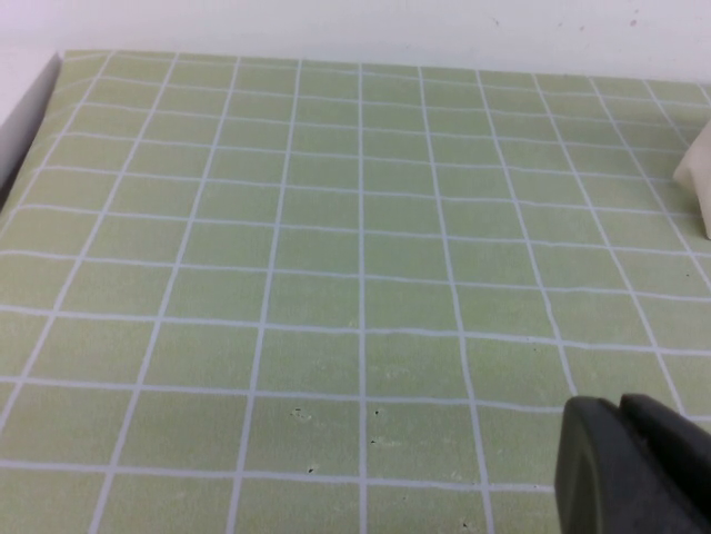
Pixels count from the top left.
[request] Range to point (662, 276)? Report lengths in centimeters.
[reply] 39 cm.
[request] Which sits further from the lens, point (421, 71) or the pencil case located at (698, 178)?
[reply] Point (421, 71).
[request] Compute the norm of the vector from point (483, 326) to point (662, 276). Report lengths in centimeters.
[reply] 12 cm.
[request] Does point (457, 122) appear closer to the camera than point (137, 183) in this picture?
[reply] No.
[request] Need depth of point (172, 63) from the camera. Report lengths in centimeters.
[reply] 56 cm.
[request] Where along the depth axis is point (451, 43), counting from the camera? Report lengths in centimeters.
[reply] 59 cm.
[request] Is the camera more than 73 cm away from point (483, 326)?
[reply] No.
